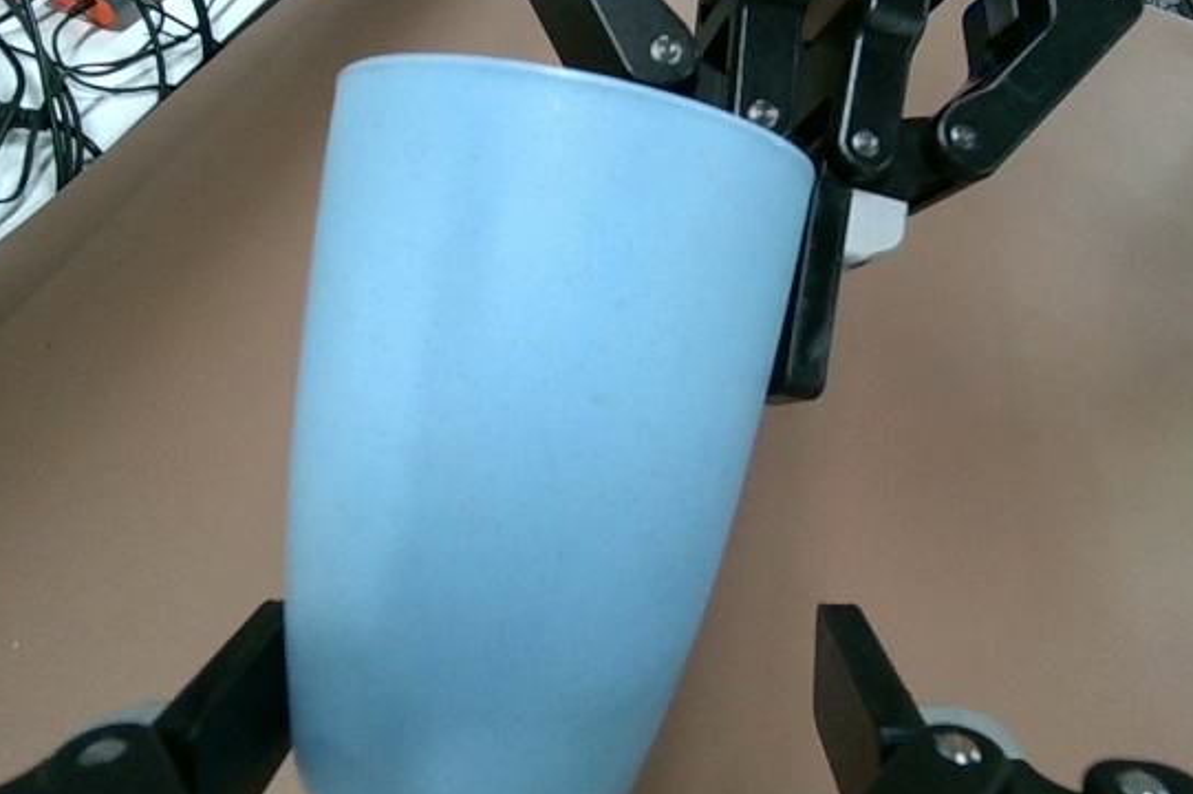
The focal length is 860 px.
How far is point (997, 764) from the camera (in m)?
0.101
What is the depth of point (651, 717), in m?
0.128
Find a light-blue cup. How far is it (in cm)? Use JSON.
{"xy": [554, 263], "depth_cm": 10.3}
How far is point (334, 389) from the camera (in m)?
0.113
